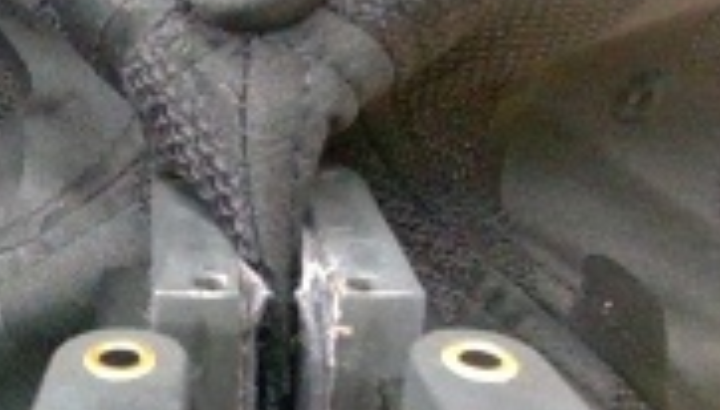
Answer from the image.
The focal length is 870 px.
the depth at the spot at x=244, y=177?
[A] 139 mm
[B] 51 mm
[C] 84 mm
C
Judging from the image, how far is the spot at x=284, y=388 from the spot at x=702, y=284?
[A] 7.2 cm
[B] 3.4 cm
A
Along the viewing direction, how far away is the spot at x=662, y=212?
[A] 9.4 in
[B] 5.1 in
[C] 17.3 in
B
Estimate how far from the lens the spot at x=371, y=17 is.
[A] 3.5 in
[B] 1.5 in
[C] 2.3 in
A
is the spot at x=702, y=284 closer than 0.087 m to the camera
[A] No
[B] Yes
A
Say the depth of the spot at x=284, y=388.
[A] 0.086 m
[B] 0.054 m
A
